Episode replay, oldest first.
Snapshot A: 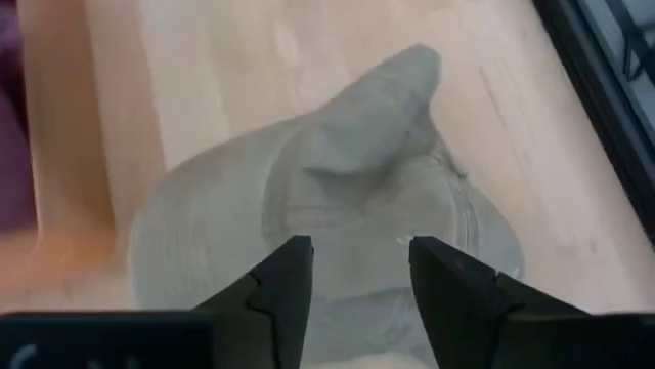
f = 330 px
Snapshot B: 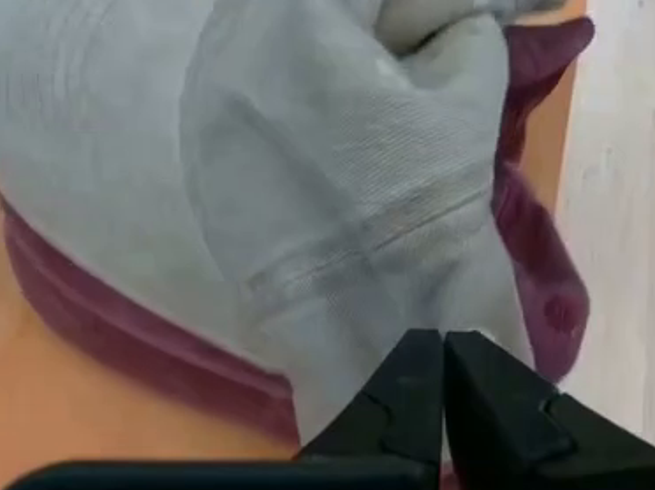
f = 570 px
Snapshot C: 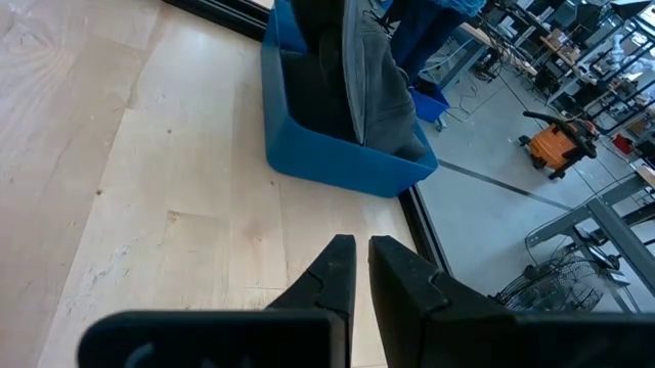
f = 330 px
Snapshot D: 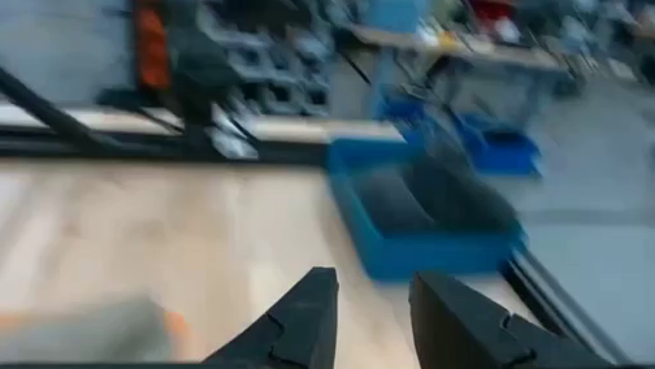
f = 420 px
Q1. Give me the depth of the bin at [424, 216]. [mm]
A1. 506

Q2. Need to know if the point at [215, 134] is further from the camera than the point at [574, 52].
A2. No

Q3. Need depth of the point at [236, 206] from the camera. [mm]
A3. 551

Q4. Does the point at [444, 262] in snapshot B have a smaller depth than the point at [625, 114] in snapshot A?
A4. Yes

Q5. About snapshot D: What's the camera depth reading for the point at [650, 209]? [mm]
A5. 2617

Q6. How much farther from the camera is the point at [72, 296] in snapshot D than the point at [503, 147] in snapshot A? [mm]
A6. 149

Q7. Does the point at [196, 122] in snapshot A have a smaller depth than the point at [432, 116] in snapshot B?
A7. No

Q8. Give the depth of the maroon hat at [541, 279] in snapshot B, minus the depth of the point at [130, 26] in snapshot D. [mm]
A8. -2100

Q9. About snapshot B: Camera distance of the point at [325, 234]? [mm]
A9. 124

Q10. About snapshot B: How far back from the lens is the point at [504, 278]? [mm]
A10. 118

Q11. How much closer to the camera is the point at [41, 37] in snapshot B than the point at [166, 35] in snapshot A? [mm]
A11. 83

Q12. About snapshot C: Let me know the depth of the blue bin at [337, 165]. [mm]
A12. 331

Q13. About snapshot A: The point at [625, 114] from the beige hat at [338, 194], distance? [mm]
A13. 205

